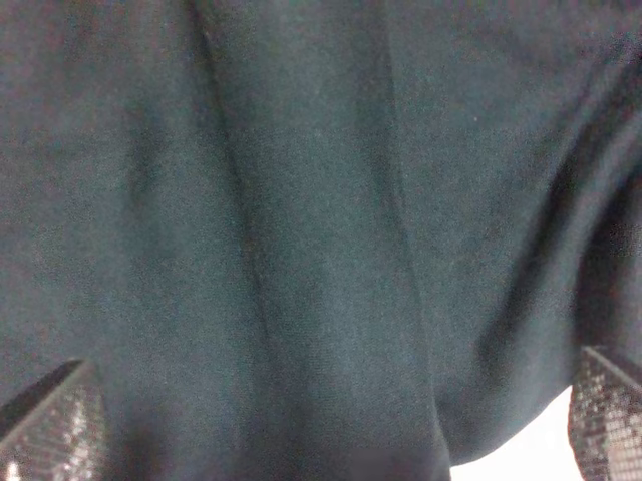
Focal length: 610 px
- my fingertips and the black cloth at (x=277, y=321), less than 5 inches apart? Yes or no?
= yes
